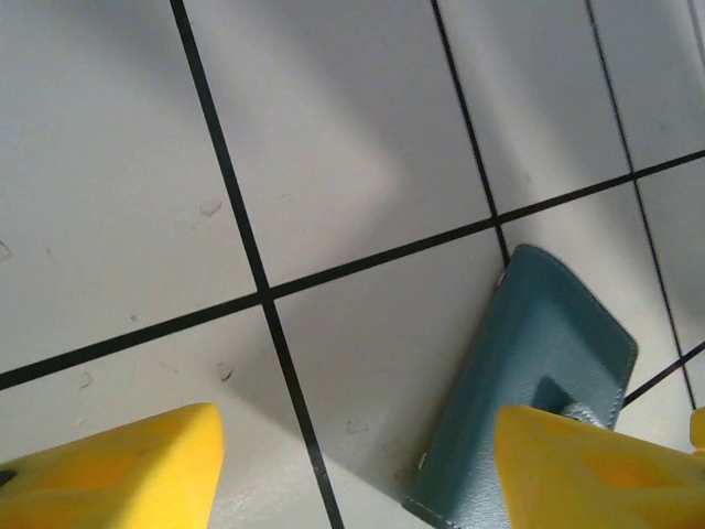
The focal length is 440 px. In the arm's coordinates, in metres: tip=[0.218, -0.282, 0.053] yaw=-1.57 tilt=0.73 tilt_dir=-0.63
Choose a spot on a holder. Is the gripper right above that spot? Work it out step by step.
Holder: at (541, 398)
Going straight down, the gripper lands at: (287, 392)
Gap right in the image ≈ 0.086 m
Gap up in the image ≈ -0.006 m
Image right, in the arm's axes = (cos(yaw), sin(yaw)) = (cos(-1.57), sin(-1.57)) = (0.001, -1.000)
Image up, in the arm's axes = (-sin(yaw), cos(yaw)) = (1.000, 0.001)
Move = gap right * image right + gap up * image up = 0.086 * (0.001, -1.000) + (-0.006) * (1.000, 0.001) = (-0.006, -0.086) m
New position = tip + move = (0.218, -0.282) + (-0.006, -0.086) = (0.212, -0.368) m
Distance to move = sqrt((-0.006)^2 + (-0.086)^2) = 0.086 m
Lined up (within 0.02 m)? 0.086 >= 0.02, so no
